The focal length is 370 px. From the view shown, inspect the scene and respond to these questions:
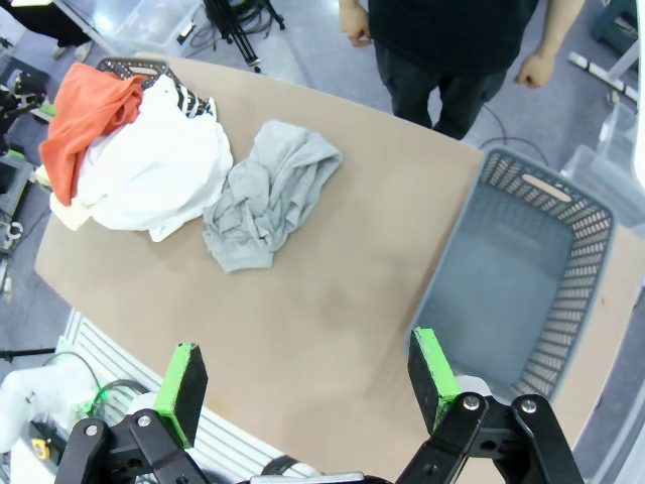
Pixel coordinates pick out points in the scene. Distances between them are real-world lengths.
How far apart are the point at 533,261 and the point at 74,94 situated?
841 mm

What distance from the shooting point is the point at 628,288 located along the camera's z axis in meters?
0.48

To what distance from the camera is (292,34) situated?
64.94 inches

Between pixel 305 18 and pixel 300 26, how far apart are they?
6.3 cm

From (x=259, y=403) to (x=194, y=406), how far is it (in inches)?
19.75

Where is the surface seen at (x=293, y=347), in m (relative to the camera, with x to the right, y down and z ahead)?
(-0.047, 0.152, 0.573)

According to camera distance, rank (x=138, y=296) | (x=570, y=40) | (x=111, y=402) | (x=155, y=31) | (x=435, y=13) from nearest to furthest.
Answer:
(x=435, y=13) → (x=138, y=296) → (x=111, y=402) → (x=570, y=40) → (x=155, y=31)

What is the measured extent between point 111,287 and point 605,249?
85.1 centimetres

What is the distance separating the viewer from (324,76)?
1583mm

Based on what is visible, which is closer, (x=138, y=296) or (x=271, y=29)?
(x=138, y=296)

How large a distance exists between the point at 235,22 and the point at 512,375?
5.291 feet

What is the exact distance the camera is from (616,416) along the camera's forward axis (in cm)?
116.4

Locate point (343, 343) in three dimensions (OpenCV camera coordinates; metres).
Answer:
(0.031, 0.142, 0.561)

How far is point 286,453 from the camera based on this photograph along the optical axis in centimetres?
55.2

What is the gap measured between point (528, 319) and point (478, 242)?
0.490ft

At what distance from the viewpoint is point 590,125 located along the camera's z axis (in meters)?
1.35

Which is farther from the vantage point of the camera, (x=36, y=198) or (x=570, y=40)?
(x=36, y=198)

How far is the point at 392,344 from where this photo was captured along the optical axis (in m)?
0.55

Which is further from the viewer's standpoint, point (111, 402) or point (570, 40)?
point (570, 40)

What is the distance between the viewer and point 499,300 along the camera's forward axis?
0.53 metres

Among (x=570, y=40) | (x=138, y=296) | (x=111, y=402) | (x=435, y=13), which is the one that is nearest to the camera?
(x=435, y=13)

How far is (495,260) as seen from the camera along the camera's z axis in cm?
53.5

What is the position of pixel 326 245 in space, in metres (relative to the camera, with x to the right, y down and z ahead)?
(0.005, -0.011, 0.585)
